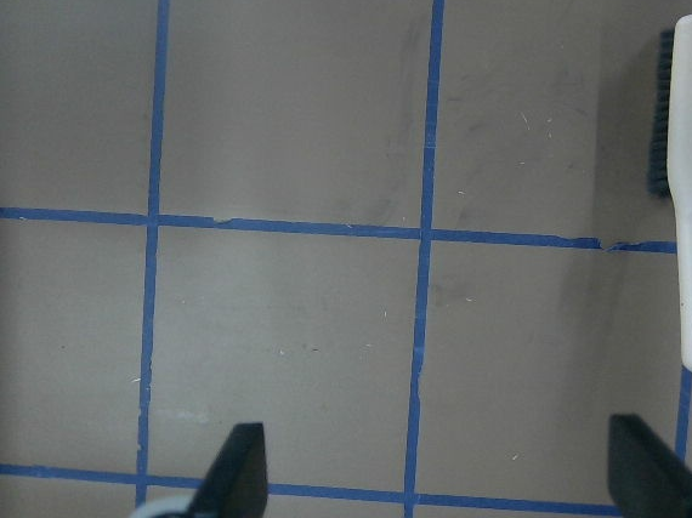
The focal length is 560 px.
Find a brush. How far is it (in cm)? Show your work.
Position in the image: (686, 124)
Edge pixels: (682, 361), (688, 16)
Span in pixels = sqrt((688 - 682)**2 + (361 - 16)**2) = 345 px
True span ~ 26.4 cm
Distance = focal length * true span / span in pixels = 560 * 26.4 / 345 = 42.9 cm
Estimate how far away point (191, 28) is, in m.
0.496
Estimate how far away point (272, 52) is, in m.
0.495
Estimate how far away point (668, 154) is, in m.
0.447
